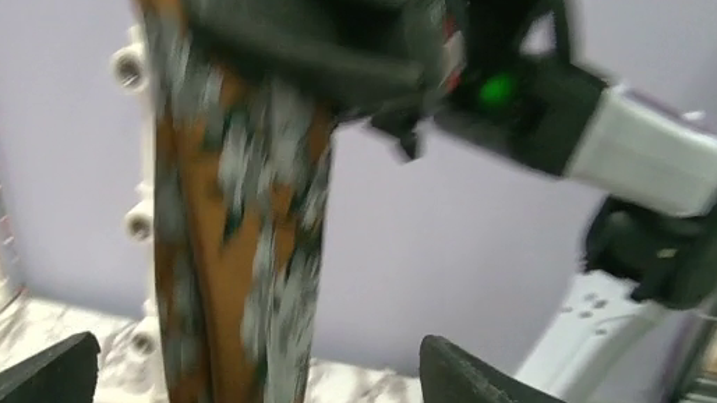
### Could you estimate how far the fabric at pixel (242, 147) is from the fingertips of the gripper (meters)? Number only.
0.057

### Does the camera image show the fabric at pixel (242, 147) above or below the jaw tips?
above

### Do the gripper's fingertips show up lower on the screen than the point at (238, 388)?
no

